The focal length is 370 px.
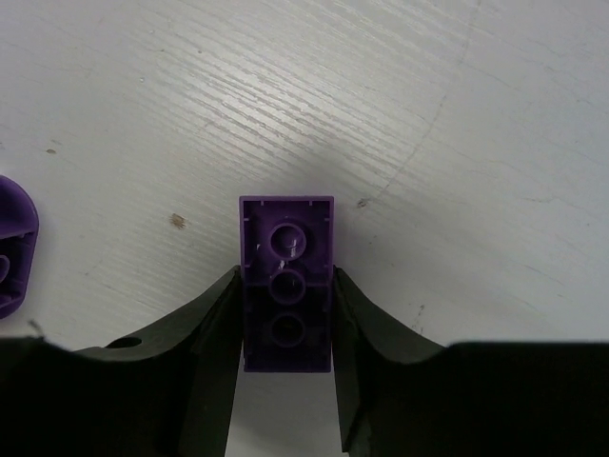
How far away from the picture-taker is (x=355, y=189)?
0.477 ft

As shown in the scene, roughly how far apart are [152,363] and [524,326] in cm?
15.4

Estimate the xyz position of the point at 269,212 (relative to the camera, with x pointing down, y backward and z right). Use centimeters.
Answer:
(-0.7, -13.0, -1.2)

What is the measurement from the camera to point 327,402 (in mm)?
162

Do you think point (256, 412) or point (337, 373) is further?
point (256, 412)

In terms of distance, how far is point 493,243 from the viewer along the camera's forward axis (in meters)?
0.149

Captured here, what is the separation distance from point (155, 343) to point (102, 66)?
0.380 feet

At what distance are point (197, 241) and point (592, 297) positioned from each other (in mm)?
164

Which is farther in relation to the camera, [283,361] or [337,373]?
[283,361]

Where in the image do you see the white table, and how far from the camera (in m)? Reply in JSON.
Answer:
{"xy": [428, 114], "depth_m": 0.140}

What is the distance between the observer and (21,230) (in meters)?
0.140

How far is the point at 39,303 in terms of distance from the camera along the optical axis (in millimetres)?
155

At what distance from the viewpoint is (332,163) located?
5.66 inches

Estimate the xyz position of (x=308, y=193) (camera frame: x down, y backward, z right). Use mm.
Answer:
(-16, -146, 2)

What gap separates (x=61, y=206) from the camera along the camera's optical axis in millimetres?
148

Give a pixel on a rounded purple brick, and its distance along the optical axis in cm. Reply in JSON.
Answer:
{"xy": [13, 243], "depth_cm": 14.1}

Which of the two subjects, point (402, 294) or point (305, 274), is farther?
point (402, 294)

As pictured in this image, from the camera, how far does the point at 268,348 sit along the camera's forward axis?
0.134 m

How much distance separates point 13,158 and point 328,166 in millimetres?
123
